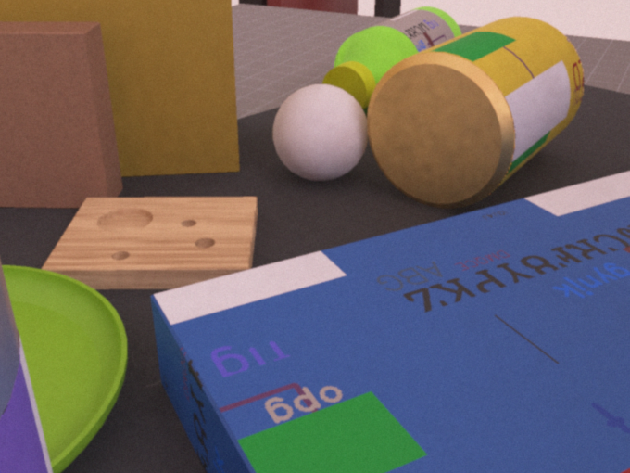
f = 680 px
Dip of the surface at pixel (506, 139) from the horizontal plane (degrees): 85
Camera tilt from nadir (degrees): 61
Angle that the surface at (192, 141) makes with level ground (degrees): 90
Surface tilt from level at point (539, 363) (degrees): 0
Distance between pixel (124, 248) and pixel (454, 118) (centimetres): 15
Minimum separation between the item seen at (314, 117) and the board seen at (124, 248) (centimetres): 3
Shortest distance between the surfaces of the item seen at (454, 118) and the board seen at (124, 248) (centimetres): 6
